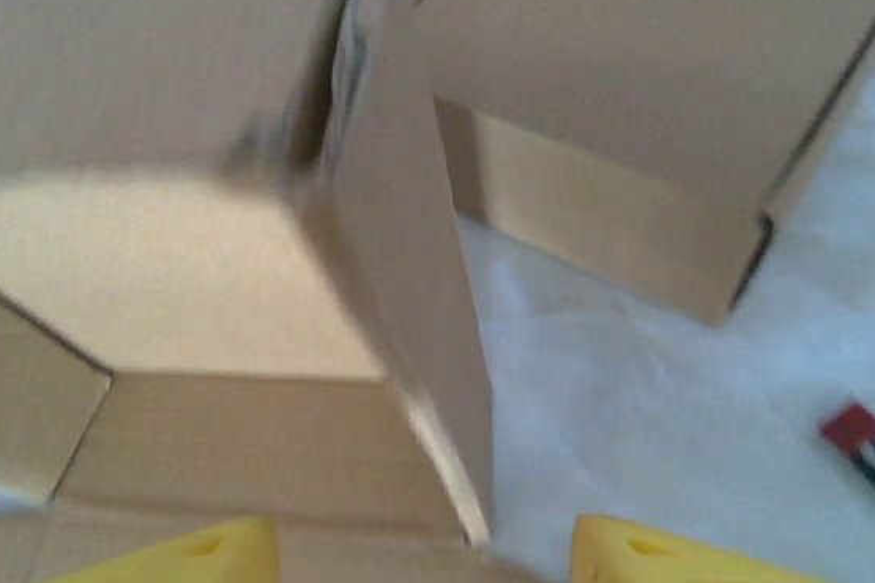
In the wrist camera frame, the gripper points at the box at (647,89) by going up.
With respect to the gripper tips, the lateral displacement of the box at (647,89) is 69mm to the right.
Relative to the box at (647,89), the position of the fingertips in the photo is lower.
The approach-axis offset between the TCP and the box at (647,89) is 131mm.
